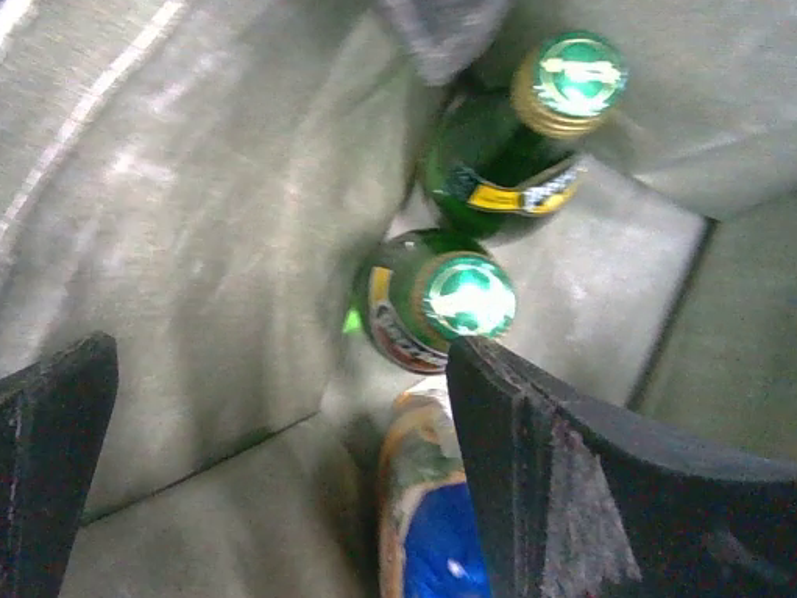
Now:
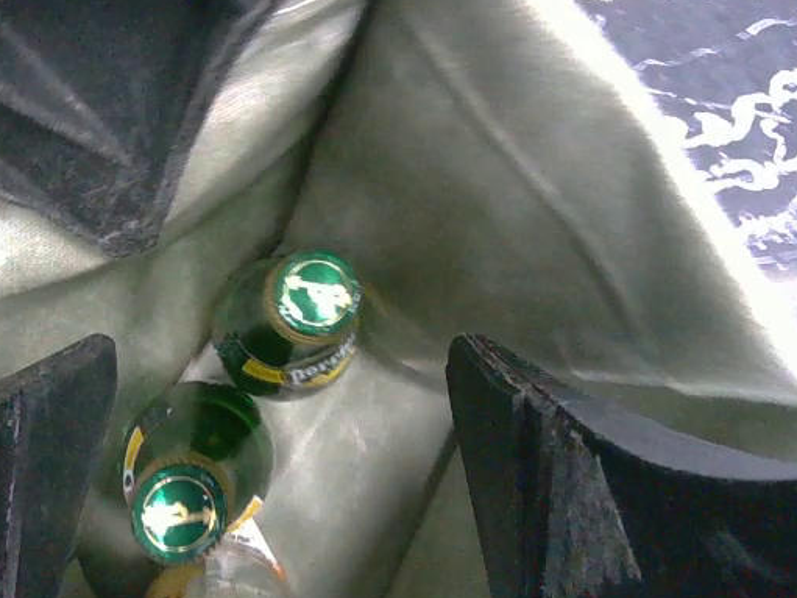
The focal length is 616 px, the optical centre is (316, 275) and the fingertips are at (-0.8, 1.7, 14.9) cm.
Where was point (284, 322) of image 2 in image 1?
[545, 108]
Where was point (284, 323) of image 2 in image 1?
[545, 110]
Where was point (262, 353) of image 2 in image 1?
[498, 174]
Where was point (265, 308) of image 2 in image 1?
[518, 104]
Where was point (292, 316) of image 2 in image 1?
[554, 100]
